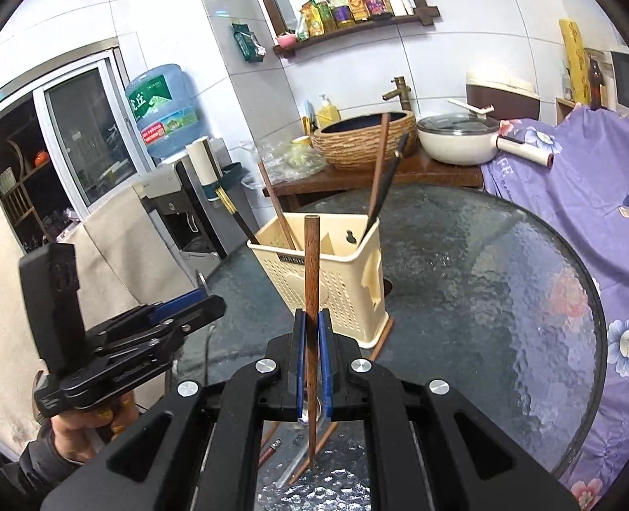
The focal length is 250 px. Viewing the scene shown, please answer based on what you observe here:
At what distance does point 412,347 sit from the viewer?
291 millimetres

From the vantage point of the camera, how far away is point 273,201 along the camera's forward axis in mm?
328

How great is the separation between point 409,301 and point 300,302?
0.160 metres

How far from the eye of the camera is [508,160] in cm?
52.9

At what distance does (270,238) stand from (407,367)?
0.237m

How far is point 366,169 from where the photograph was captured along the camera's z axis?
80.5cm

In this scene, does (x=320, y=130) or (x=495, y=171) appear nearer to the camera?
(x=495, y=171)

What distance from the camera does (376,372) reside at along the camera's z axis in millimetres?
76

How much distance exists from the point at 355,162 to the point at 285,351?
80.0 centimetres

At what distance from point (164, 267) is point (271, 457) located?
3.684ft

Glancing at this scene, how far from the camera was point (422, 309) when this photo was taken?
33.2 cm

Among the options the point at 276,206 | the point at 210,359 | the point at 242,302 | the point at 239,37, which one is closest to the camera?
the point at 276,206

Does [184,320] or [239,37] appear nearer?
[184,320]

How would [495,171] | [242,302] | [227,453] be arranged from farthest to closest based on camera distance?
[495,171], [242,302], [227,453]

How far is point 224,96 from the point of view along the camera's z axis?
0.813 metres

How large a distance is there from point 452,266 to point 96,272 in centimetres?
121.7

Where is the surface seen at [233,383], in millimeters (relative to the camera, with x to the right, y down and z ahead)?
(-25, 40, 68)

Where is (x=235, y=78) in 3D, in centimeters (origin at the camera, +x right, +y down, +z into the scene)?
(-30.5, -68.9, 77.4)

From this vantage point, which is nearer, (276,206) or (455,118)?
(276,206)

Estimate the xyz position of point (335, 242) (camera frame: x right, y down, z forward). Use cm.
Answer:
(2.6, -1.6, 31.1)

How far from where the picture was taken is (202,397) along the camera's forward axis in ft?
0.204

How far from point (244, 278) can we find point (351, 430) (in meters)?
0.382

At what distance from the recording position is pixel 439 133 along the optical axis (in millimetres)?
599
